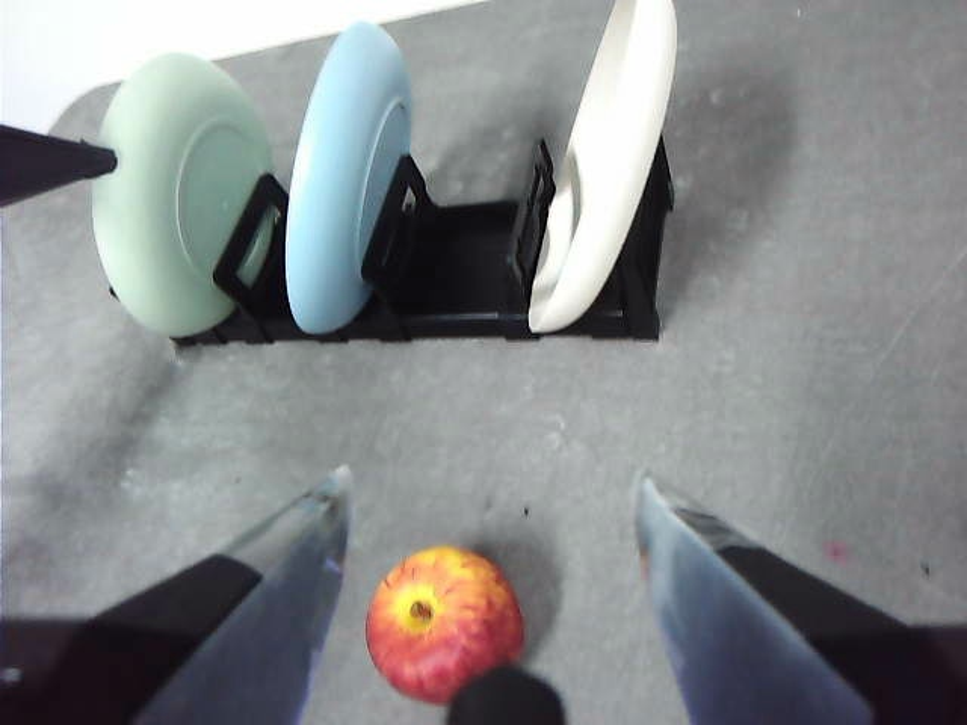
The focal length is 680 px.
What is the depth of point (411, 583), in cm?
32.5
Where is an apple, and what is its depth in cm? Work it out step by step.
Pixel: (444, 620)
Endpoints: (373, 663), (505, 580)
Apparent span = sqrt((505 - 373)^2 + (663 - 580)^2) = 156 px
Actual span ≈ 7.1 cm
Depth = focal length * actual span / apparent span = 680 * 7.1 / 156 = 30.9 cm
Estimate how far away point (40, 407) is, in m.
0.59
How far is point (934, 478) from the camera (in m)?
0.33
